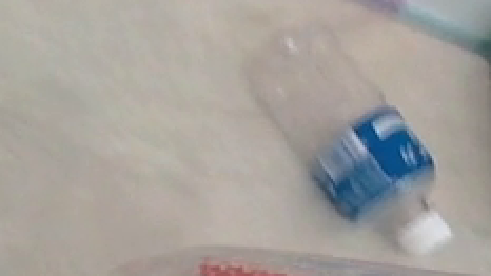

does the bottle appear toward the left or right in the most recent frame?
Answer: Right.
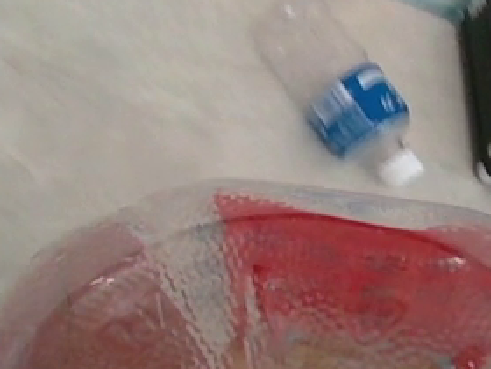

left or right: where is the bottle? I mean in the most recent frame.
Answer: Right.
